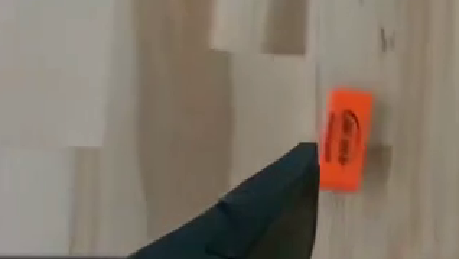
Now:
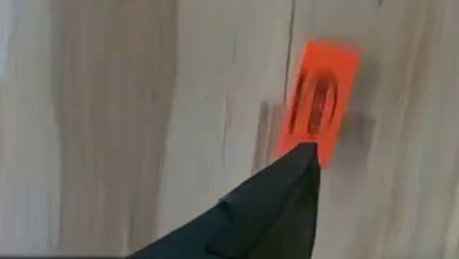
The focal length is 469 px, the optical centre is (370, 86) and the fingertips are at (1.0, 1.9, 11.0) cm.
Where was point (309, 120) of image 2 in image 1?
[339, 152]
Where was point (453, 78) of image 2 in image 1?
[447, 108]
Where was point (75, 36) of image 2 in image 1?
[154, 107]
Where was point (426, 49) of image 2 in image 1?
[423, 88]
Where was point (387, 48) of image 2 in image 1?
[392, 90]
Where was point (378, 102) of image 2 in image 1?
[391, 133]
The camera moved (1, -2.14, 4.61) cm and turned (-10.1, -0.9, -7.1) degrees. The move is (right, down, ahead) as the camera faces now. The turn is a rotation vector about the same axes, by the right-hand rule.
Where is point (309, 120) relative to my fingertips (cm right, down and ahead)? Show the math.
In image 1: (339, 152)
Lens distortion: small
Without the rotation = (339, 152) rotated by (10.1, 0.9, 7.1) degrees = (344, 65)
Disparity in y = 65 - 120 = -55 px
Pixels from centre = 65 - 86 = -21 px
Depth = (focal length * move down - pixels from centre * move ahead) / disparity = (469 * (-2.14) - (-21) * 4.61) / (-55) = (-1003.66 - (-96.81)) / (-55) = -906.85 / (-55) = 16.5 cm
Right of the camera = (x - centre x) * depth / focal length = (309 - 370) * 16.5 / 469 = -2.1 cm
Down from the camera = (y - centre y) * depth / focal length = (120 - 86) * 16.5 / 469 = 1.2 cm
From the fingertips = (right, down, depth) - fingertips = (-2.1, 1.2, 16.5) - (1.0, 1.9, 11.0) = (-3.1, -0.7, 5.5) cm
Between the fingers? no
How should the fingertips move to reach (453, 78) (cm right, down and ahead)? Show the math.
In image 1: (447, 108)
Lens distortion: small
Without the rotation = (447, 108) rotated by (10.1, 0.9, 7.1) degrees = (457, 35)
Disparity in y = 35 - 78 = -43 px
Pixels from centre = 35 - 86 = -51 px
Depth = (focal length * move down - pixels from centre * move ahead) / disparity = (469 * (-2.14) - (-51) * 4.61) / (-43) = (-1003.66 - (-235.11)) / (-43) = -768.55 / (-43) = 17.9 cm
Right of the camera = (x - centre x) * depth / focal length = (453 - 370) * 17.9 / 469 = 3.2 cm
Down from the camera = (y - centre y) * depth / focal length = (78 - 86) * 17.9 / 469 = -0.3 cm
From the fingertips = (right, down, depth) - fingertips = (3.2, -0.3, 17.9) - (1.0, 1.9, 11.0) = (2.2, -2.2, 6.9) cm
Between the fingers? no
